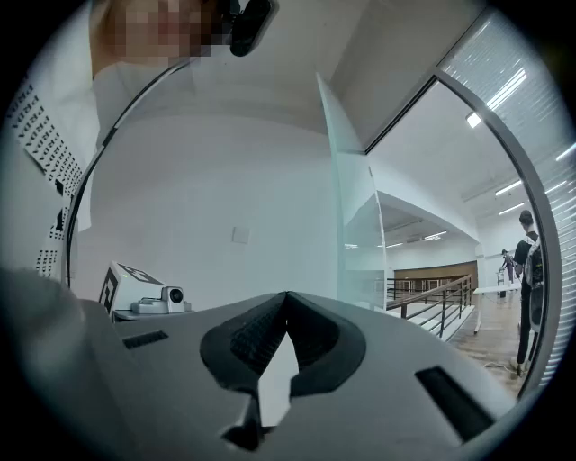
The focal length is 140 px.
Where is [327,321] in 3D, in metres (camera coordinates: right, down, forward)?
(0.021, 0.052, 0.066)

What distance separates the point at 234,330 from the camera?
52 millimetres

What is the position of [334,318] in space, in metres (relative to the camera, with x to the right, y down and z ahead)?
(0.024, 0.049, 0.064)

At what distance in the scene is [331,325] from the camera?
2.44 inches

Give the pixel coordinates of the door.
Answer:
(353, 206)

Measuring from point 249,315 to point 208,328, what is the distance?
24mm

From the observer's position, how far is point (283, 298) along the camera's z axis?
3.91 inches

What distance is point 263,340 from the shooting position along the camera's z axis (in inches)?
2.84

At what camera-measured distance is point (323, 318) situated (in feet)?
0.22

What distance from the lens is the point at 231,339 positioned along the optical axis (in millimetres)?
46

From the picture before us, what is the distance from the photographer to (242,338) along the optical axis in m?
0.06

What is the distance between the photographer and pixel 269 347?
3.04 inches
